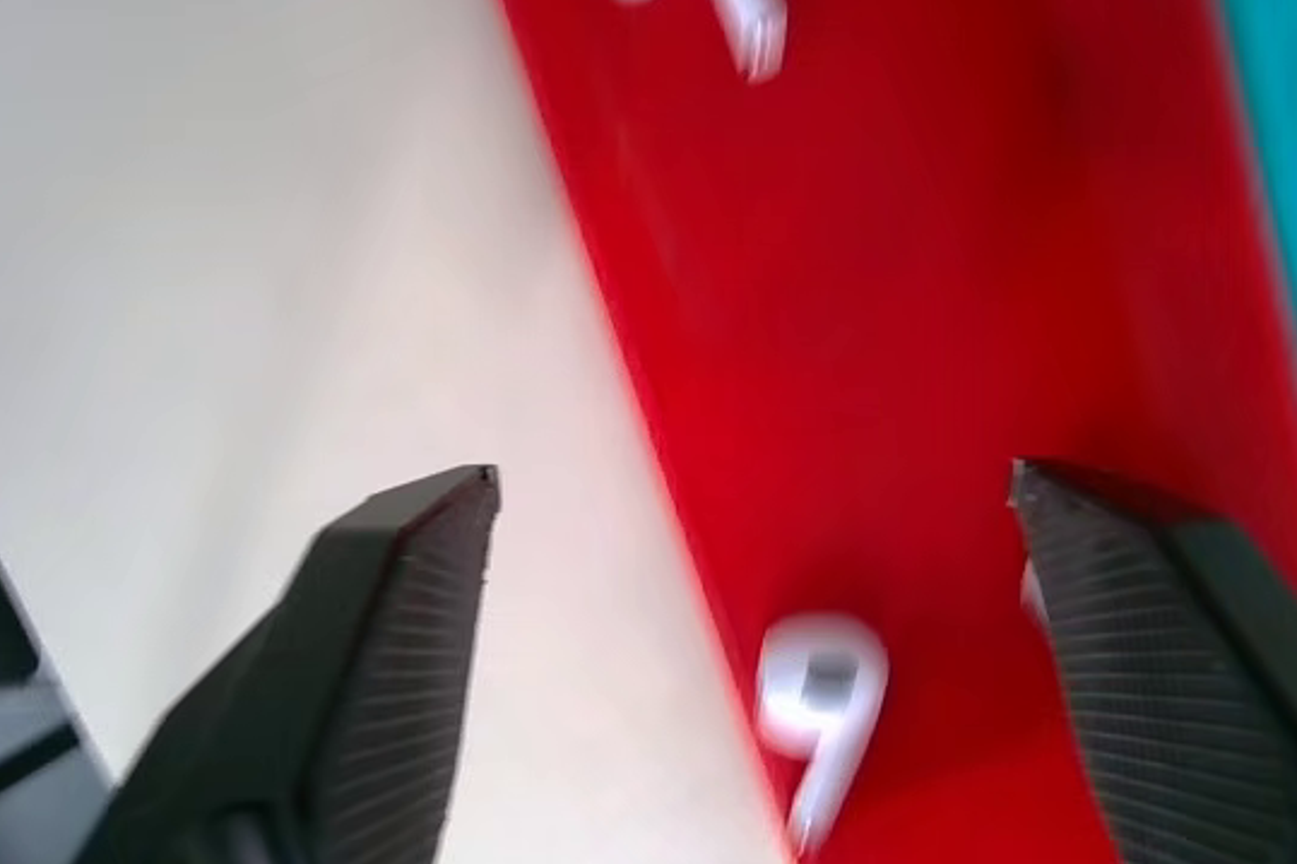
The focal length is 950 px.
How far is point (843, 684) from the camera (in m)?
0.159
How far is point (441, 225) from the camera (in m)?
0.172
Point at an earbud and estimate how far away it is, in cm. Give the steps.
Position in the image: (824, 670)
Opposite edges: (822, 617), (822, 843)
Apparent size = 843 − 617 = 226 px
Physical size ≈ 3.8 cm
Distance from the camera = focal length × physical size ÷ apparent size = 950 × 3.8 ÷ 226 = 16.0 cm
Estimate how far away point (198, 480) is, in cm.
18.1
